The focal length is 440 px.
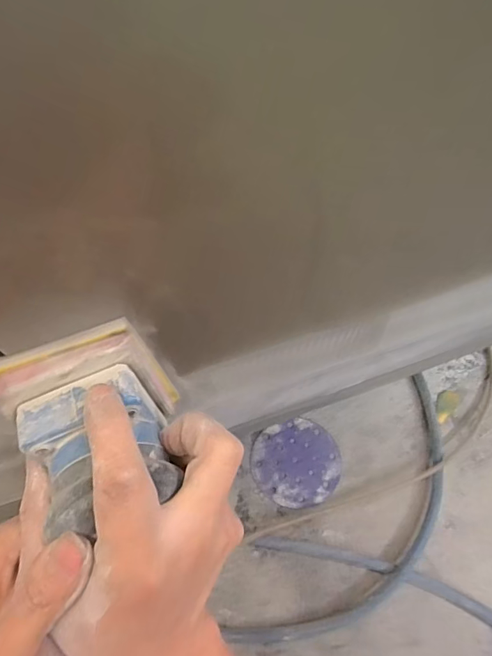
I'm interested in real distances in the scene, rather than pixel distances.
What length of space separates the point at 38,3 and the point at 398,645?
0.89 m

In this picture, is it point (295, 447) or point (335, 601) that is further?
point (295, 447)

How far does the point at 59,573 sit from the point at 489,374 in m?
0.79

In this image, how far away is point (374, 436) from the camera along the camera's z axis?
2.433 feet

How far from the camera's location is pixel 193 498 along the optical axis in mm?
199

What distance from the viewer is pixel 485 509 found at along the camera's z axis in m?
0.67

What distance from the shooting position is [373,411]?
76.7 centimetres

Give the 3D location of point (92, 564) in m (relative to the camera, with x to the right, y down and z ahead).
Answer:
(-0.065, 0.100, 0.188)

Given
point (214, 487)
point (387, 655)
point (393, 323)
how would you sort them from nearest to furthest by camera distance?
point (214, 487) → point (393, 323) → point (387, 655)

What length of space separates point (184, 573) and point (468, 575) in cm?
60.6

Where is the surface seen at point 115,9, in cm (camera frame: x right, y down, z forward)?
(-15.5, -37.6, 52.5)

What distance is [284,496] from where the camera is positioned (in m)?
0.69

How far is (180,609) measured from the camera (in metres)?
0.21

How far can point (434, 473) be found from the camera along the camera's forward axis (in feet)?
2.26

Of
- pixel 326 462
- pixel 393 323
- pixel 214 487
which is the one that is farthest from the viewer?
pixel 326 462

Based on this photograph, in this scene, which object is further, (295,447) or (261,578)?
(295,447)

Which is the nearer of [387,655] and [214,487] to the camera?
[214,487]

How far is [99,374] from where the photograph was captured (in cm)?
22.2

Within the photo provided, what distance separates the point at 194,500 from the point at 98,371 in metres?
0.08

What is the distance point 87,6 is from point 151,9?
0.08 meters

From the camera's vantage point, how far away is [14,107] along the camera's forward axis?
1.617ft

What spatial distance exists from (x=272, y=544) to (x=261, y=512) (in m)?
0.05

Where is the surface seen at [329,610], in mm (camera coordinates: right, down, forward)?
(116, 393, 618)
